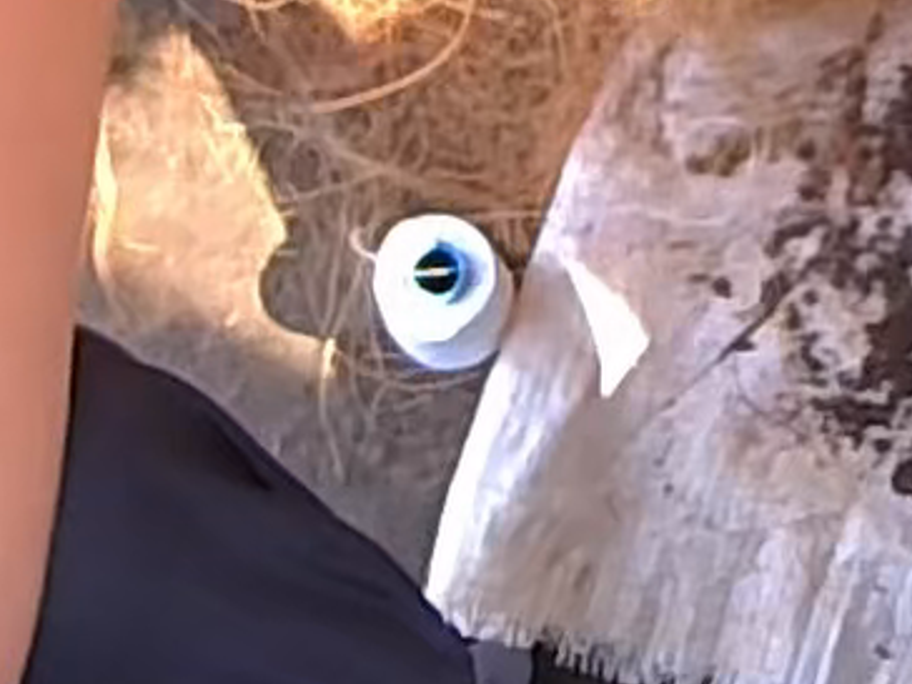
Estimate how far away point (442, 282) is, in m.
0.696
